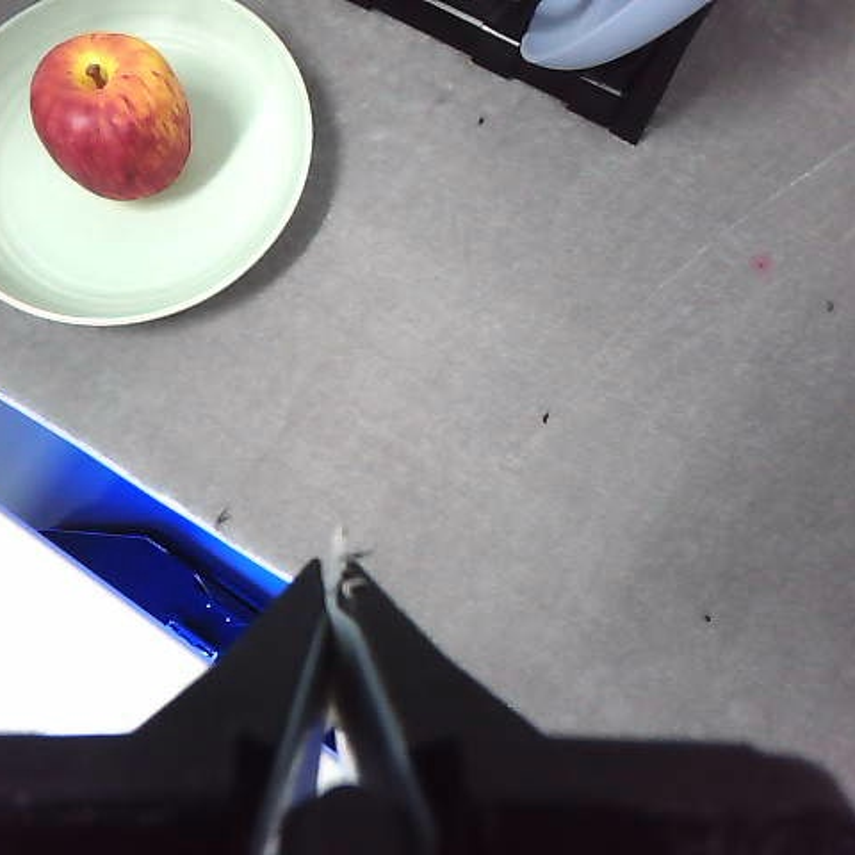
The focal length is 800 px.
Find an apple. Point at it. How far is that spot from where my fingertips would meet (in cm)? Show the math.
Where the fingertips would meet: at (334, 579), depth ≈ 13.4 cm
Apple: at (109, 98), depth ≈ 36.1 cm
Forward = object depth - fingertip depth = 36.1 - 13.4 = 22.7 cm
Right of the fingertips ≈ -10.1 cm
Down from the fingertips ≈ -17.2 cm
Distance = sqrt(forward^2 + right^2 + down^2) = sqrt(22.7^2 + (-10.1)^2 + (-17.2)^2) = 30.2 cm
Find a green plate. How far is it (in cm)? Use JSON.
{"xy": [65, 253], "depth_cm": 41.6}
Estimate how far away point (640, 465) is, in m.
0.377
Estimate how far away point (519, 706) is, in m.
0.355
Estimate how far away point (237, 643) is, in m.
0.098
